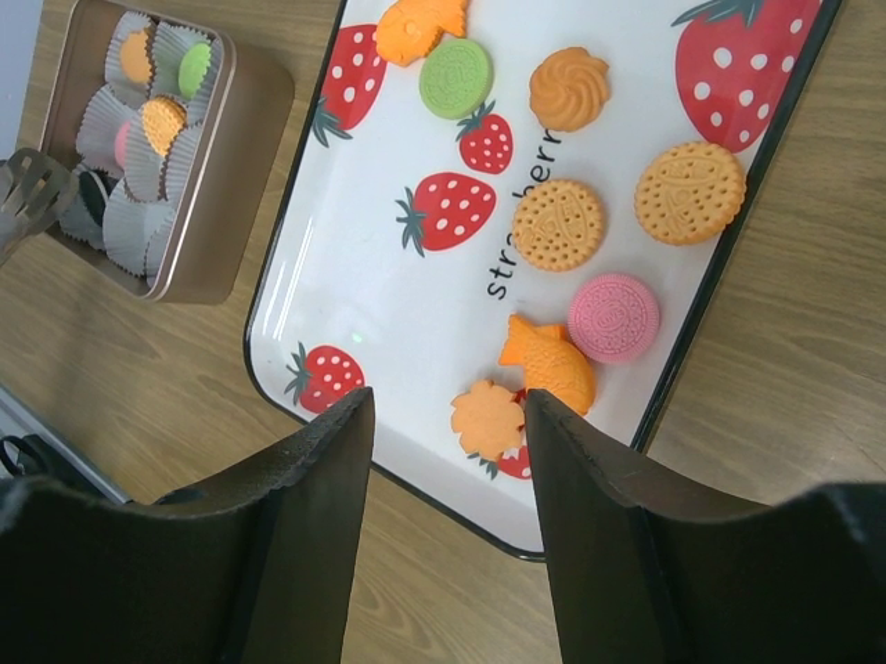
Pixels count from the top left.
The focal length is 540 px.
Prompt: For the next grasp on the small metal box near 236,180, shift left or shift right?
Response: left

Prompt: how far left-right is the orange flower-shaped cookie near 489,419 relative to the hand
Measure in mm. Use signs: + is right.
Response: 23

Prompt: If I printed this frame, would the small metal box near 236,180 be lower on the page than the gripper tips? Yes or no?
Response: no

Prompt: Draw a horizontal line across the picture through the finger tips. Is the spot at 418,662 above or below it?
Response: below

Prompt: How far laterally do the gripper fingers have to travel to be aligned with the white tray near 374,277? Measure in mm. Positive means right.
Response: -46

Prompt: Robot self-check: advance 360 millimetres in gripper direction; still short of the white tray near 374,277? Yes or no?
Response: no

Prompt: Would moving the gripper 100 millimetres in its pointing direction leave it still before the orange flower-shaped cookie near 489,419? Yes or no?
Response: no

